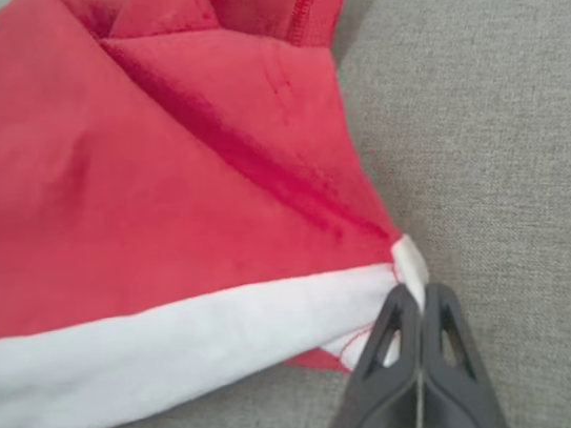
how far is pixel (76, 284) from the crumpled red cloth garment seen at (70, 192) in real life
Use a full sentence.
The estimated distance from pixel (76, 284) to the crumpled red cloth garment seen at (70, 192) is 2.7 cm.
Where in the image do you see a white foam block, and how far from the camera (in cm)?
This photo doesn't show any white foam block.
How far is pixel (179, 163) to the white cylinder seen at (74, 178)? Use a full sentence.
This photo doesn't show any white cylinder.
